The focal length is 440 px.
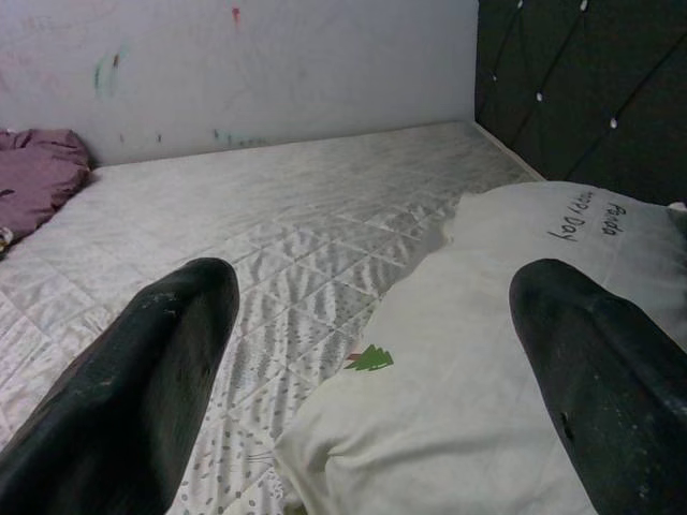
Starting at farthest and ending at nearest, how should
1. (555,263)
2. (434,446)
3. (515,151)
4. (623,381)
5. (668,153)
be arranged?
(515,151)
(668,153)
(434,446)
(555,263)
(623,381)

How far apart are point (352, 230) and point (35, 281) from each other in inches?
24.29

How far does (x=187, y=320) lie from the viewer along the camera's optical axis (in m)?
0.07

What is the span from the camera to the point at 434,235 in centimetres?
60.8

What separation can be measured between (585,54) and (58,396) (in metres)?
0.91

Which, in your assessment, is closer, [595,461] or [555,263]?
[595,461]

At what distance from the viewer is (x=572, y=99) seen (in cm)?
81.6

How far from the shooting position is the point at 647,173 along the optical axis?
64.8 cm

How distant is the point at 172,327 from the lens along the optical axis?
69 mm

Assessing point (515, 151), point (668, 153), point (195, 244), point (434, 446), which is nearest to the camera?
point (434, 446)

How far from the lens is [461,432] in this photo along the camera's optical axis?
319mm

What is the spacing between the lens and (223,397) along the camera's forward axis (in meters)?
0.54

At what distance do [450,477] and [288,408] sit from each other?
0.841ft

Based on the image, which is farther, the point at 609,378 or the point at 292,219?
the point at 292,219

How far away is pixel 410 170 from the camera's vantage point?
1.09 metres

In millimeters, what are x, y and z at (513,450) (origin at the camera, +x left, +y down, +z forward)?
(-115, 134, 301)

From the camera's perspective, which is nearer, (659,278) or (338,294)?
(659,278)

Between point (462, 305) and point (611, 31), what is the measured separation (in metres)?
0.58

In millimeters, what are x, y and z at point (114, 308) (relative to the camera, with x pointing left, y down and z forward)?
(391, 86, 729)

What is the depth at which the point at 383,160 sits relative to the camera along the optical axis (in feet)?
3.83

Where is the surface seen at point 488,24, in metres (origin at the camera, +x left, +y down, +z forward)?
(-0.372, -0.615, 1.146)

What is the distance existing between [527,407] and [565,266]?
0.861ft

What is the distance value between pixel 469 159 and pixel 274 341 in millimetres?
737
